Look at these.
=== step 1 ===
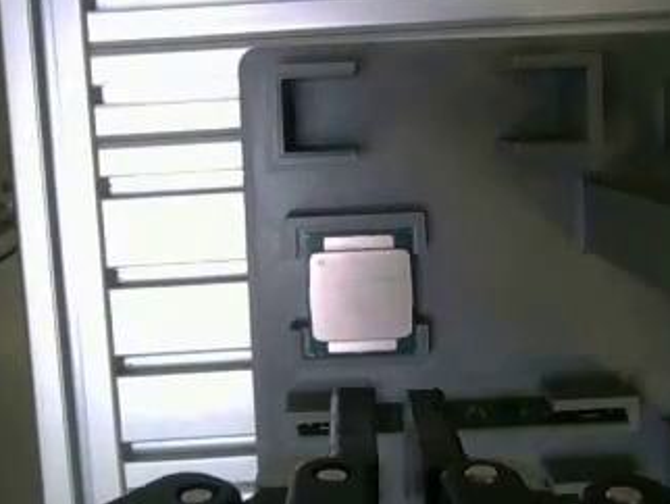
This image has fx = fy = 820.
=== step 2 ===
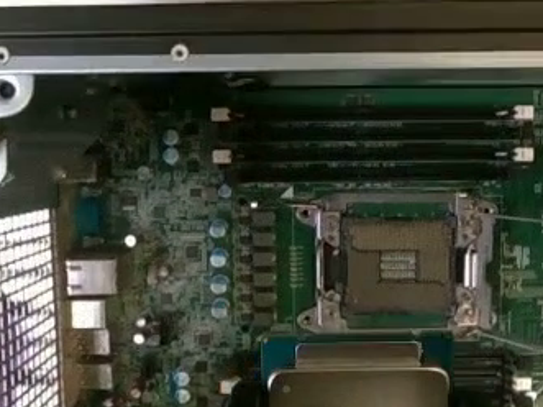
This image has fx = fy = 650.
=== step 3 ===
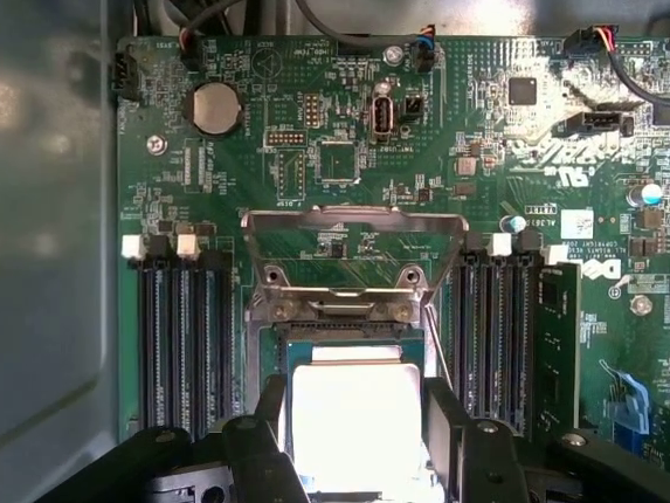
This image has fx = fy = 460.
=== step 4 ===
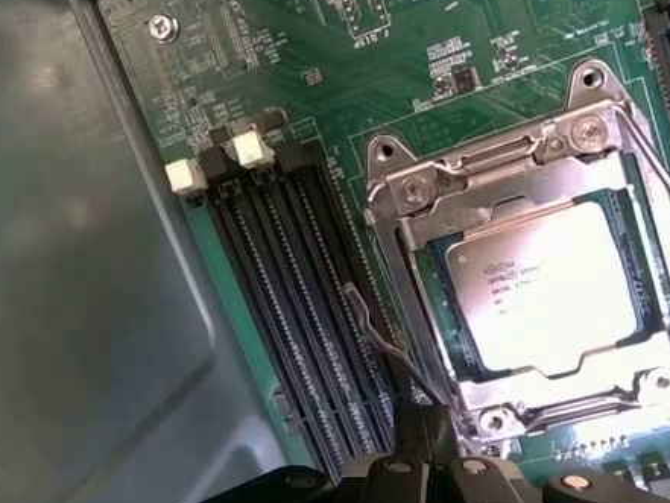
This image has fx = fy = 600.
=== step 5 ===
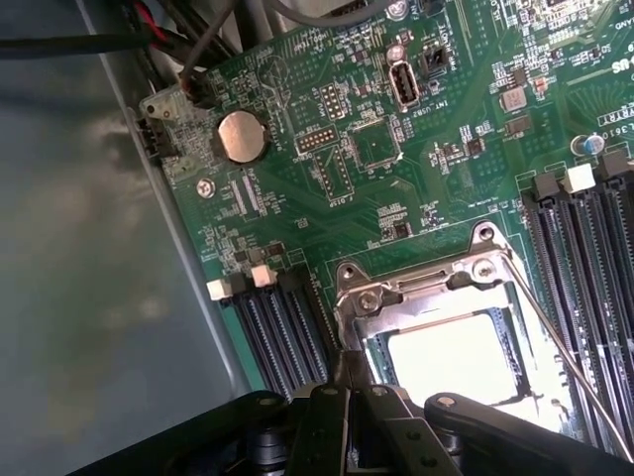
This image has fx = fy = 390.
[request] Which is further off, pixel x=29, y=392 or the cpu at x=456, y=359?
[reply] the cpu at x=456, y=359
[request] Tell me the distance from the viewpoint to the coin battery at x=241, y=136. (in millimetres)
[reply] ~156 millimetres
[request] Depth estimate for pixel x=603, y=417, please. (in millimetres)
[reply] ~155 millimetres
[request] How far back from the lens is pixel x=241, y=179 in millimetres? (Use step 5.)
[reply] ~166 millimetres
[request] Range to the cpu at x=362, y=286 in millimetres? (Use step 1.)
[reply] ~332 millimetres
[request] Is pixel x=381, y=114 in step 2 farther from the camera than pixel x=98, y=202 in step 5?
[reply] yep
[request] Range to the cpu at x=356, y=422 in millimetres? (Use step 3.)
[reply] ~133 millimetres
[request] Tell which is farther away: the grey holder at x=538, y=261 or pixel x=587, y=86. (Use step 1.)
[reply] the grey holder at x=538, y=261
